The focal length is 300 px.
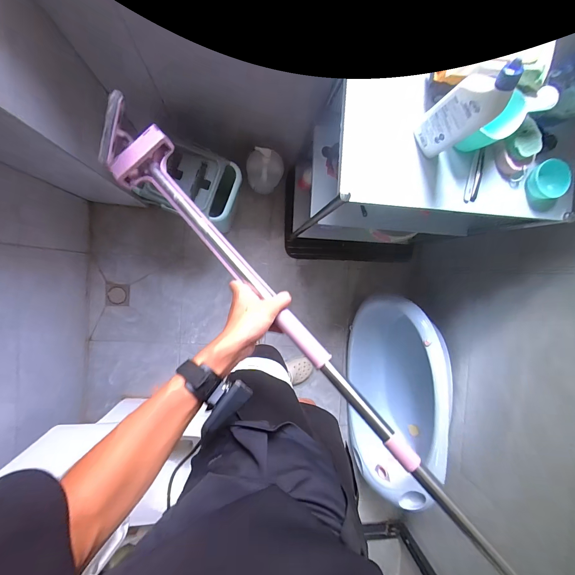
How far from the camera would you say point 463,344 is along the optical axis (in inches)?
48.29

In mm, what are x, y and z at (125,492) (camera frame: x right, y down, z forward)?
(-165, 209, 304)

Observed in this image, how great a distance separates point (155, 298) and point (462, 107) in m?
1.30

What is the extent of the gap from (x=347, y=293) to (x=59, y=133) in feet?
3.97

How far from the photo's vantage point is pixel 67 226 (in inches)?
45.42

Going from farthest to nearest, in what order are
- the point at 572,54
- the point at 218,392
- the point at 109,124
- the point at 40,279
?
the point at 40,279
the point at 572,54
the point at 109,124
the point at 218,392

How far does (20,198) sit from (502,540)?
195.5 cm

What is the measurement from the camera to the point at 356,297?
5.101ft

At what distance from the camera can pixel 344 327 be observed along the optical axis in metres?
1.47

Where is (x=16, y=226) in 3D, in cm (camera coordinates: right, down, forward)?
(-82.7, -18.6, 90.8)

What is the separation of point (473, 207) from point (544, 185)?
164 mm

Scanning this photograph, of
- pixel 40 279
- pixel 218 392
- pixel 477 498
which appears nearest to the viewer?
pixel 218 392

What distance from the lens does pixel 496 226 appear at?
0.98 m

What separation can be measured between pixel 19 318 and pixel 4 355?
0.11 m

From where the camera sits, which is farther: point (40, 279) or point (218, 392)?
point (40, 279)

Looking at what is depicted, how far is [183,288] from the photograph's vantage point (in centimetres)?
138.5

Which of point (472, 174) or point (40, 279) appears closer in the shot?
point (472, 174)

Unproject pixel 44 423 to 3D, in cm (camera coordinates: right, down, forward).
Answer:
(-86.5, 48.5, 105.7)

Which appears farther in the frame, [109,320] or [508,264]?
[109,320]

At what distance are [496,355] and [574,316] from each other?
1.060 ft

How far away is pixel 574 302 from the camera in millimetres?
822

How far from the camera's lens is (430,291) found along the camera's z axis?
1350 mm

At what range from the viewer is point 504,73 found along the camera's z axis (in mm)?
460
